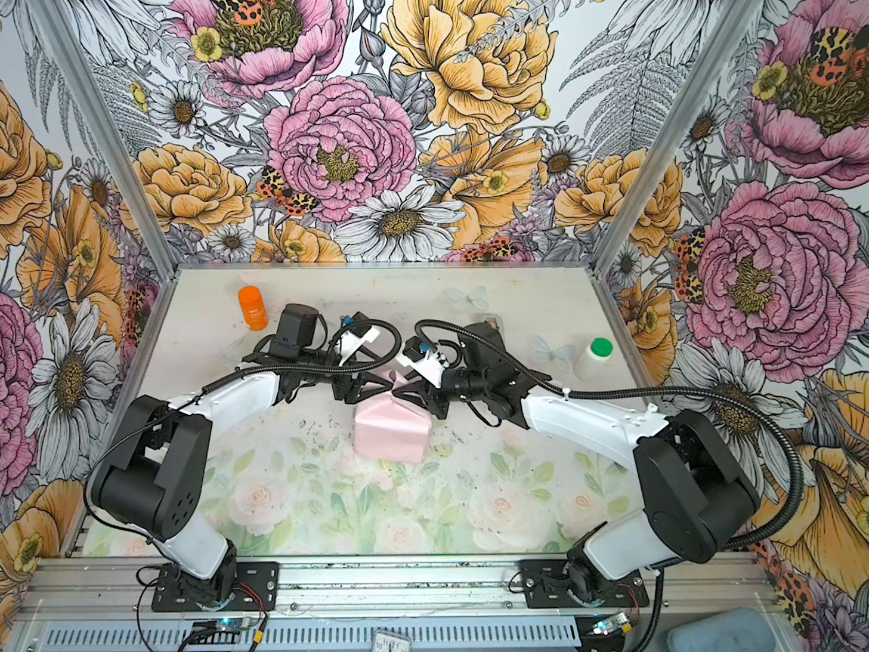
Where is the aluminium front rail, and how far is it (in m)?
(407, 586), 0.765 m
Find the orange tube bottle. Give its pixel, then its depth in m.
(252, 305), 1.051 m
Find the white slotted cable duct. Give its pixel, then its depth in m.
(433, 633), 0.713 m
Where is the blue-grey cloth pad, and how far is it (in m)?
(744, 627), 0.687 m
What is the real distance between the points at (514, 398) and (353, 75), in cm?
69.5
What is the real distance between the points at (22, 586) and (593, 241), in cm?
143.7
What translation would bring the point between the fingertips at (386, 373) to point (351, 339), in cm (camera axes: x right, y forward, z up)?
-6.1, -8.1, 6.9
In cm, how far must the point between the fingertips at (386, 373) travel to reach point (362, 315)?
13.7
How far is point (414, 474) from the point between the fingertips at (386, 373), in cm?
21.3
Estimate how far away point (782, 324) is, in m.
0.738
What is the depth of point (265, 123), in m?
0.981
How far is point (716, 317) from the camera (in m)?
0.880
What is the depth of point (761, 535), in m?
0.451
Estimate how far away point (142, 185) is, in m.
1.094
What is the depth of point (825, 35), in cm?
67.4
